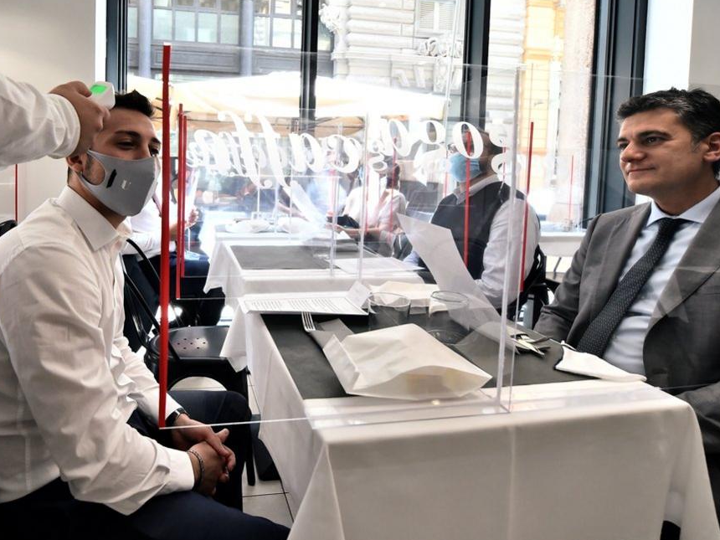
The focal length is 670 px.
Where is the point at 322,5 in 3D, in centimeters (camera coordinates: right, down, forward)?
(-27, -190, 478)

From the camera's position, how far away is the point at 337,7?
4.79m

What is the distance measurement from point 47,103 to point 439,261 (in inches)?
33.6

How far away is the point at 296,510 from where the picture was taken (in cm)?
110

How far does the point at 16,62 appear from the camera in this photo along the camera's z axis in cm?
398

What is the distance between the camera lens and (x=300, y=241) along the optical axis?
2.24 m

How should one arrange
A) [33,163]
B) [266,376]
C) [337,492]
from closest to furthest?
[337,492], [266,376], [33,163]

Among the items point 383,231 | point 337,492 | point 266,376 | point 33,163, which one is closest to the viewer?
point 337,492

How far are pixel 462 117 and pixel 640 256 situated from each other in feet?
2.02

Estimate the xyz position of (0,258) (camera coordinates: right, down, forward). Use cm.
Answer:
(-58, -2, 107)

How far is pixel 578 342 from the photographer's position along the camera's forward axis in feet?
5.81

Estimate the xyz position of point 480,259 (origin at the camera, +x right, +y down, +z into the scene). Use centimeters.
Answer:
(24, -2, 131)

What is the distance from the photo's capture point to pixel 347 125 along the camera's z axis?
181 centimetres

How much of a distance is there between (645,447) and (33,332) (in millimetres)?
1028

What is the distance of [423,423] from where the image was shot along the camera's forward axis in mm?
1061

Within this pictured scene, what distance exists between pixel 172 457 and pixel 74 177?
1.83 ft

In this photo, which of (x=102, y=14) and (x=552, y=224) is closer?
(x=552, y=224)

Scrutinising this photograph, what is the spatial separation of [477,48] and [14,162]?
4.69 meters

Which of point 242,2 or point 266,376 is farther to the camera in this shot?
point 242,2

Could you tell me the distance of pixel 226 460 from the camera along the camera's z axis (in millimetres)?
1326

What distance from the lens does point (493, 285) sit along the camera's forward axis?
48.8 inches

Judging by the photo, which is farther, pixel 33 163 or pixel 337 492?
pixel 33 163

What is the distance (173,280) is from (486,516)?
128 centimetres
